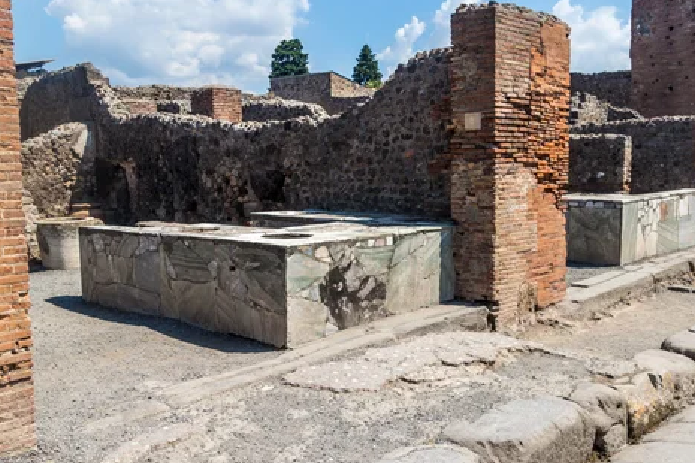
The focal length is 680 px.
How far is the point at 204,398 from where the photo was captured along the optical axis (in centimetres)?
395

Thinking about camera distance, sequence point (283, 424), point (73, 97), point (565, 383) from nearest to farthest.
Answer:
point (283, 424) < point (565, 383) < point (73, 97)

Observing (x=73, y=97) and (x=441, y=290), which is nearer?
(x=441, y=290)

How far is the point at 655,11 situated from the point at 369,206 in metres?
13.0

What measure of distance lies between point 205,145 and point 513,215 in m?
6.05

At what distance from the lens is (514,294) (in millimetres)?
6424

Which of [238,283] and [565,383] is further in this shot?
[238,283]

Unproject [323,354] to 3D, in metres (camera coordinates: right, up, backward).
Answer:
(-0.16, -0.84, -4.70)

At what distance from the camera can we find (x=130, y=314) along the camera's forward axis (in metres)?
6.34

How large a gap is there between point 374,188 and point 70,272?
4.37 m

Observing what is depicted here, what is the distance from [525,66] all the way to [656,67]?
42.9 feet

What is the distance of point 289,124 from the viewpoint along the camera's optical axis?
921 cm

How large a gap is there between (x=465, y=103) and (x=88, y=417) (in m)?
4.16

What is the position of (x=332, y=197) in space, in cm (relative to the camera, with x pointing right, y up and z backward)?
(-19, 43, -861)

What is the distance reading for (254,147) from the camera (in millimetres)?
9929

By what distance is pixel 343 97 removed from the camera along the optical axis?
86.9 feet

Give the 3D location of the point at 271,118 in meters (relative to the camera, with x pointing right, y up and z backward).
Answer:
(-1.61, 2.40, -14.54)

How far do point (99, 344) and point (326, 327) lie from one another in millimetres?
1777

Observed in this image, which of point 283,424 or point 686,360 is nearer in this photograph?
point 283,424

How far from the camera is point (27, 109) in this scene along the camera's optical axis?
1787 centimetres

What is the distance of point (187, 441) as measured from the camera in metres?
3.39

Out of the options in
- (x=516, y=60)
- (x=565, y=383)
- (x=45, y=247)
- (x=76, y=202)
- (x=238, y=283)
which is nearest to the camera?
(x=565, y=383)

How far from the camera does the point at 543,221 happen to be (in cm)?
672
